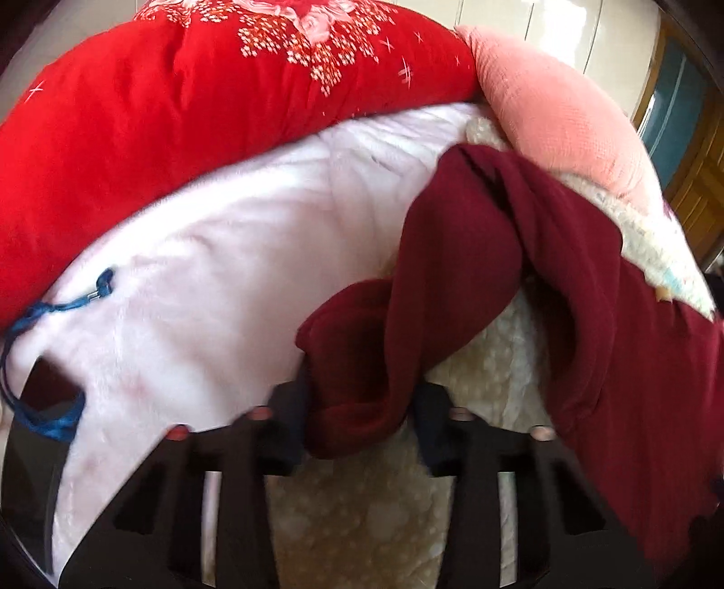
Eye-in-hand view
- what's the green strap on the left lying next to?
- the strap is actually blue, and it's lying by a flat black object.
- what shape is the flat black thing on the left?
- a long rectangle
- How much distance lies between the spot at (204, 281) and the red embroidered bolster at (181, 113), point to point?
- Around 110 millimetres, point to point.
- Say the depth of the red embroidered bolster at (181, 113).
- About 120 millimetres from the camera.
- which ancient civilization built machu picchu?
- machu picchu was built by the inca.
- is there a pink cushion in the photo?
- yes, there is
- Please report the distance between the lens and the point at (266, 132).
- I'd say 188 millimetres.
